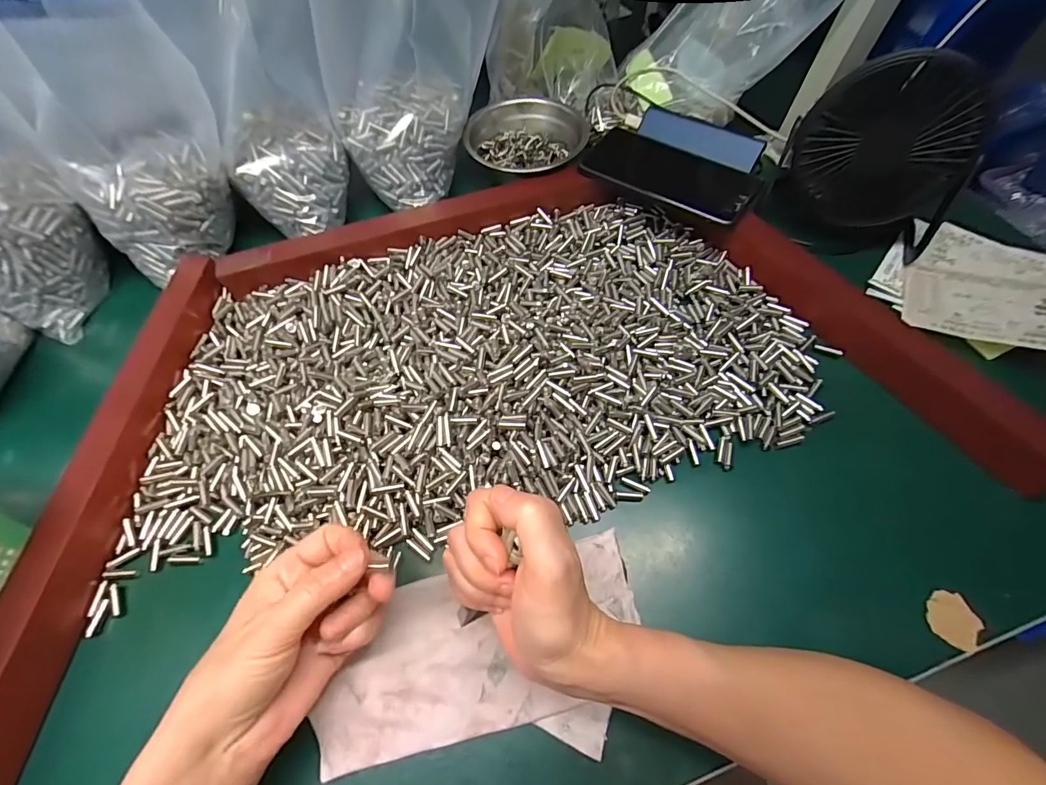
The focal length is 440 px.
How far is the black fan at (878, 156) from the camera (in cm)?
37.8
